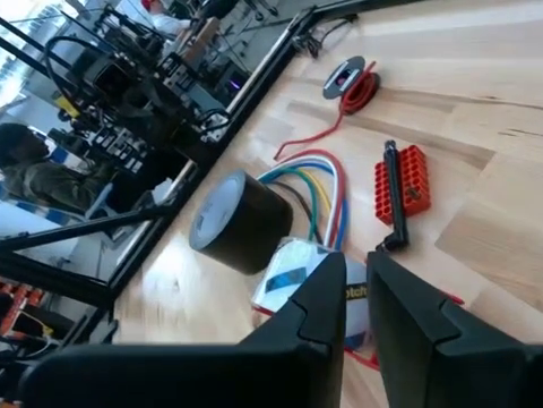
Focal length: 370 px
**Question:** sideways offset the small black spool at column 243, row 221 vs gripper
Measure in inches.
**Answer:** Left: 3.8 in.

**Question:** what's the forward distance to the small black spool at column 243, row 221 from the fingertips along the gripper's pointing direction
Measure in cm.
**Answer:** 25.6 cm.

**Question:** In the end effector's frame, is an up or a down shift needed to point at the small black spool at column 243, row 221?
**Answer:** Down.

